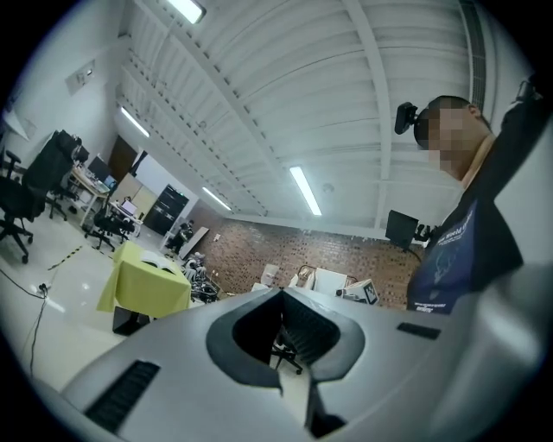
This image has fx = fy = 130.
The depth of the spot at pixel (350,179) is 6.4 feet.
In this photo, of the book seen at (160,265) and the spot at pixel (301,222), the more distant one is the spot at pixel (301,222).
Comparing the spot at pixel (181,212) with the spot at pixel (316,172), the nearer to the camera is the spot at pixel (316,172).
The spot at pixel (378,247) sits 7.1 feet from the camera.
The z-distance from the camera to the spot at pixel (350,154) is 5.2 feet.
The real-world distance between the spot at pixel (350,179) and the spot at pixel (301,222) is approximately 5.6 feet.
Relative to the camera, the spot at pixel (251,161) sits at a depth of 8.2 feet.
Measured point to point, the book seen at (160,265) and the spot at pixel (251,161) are 7.8 feet apart.
